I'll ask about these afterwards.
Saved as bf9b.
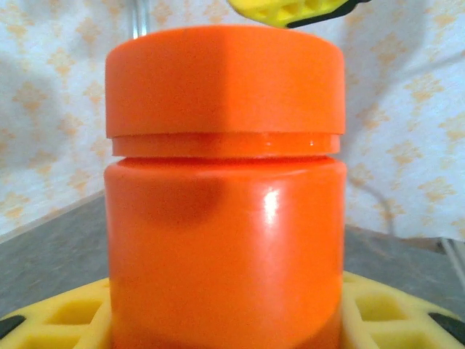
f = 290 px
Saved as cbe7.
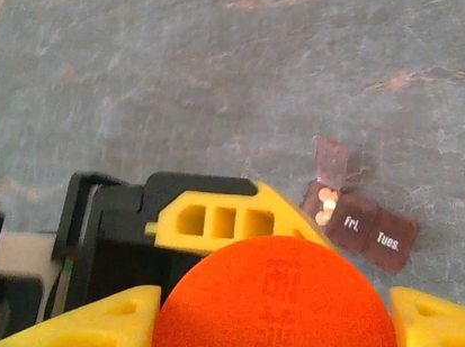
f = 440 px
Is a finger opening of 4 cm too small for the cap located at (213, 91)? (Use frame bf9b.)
No.
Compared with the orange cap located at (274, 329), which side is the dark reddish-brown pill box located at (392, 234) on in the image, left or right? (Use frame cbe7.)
right
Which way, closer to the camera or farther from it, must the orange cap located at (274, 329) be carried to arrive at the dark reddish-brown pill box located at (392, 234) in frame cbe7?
farther
